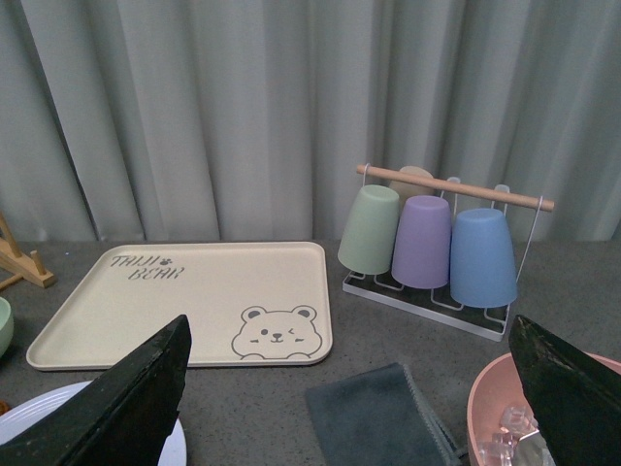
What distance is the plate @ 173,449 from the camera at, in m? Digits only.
0.341

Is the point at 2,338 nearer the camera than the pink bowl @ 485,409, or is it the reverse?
pink bowl @ 485,409

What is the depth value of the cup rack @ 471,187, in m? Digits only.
0.492

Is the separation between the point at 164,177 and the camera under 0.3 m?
no

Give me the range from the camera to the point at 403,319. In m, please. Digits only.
0.533

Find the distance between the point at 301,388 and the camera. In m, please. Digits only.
0.434

